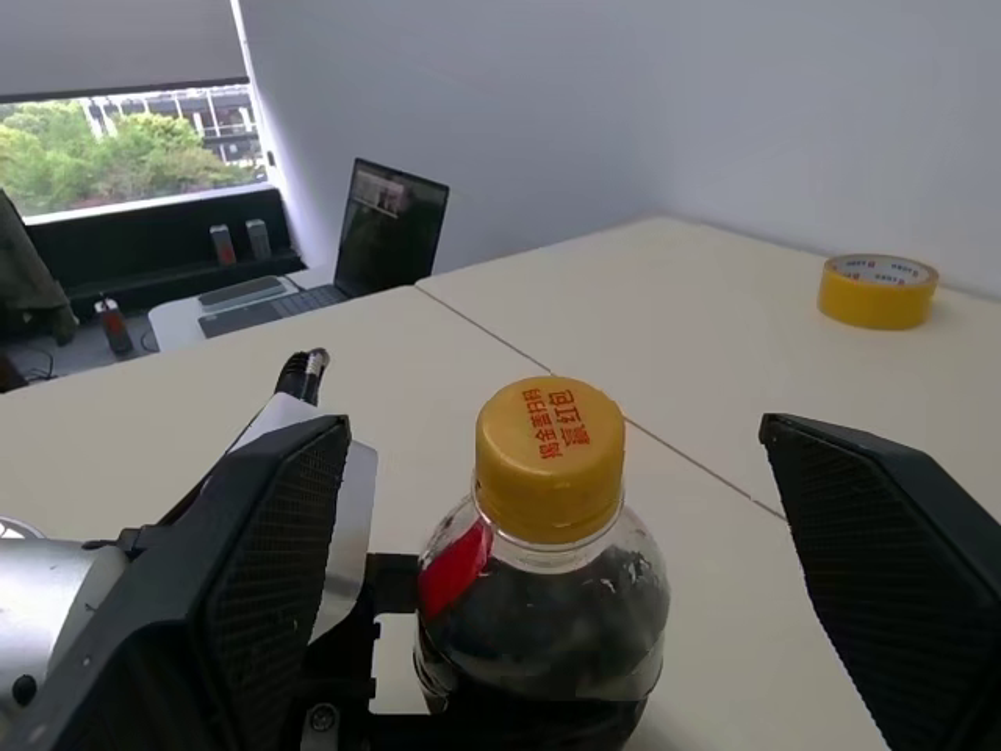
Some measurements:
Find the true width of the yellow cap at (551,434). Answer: 3 centimeters
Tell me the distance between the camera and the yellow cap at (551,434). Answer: 11 centimeters
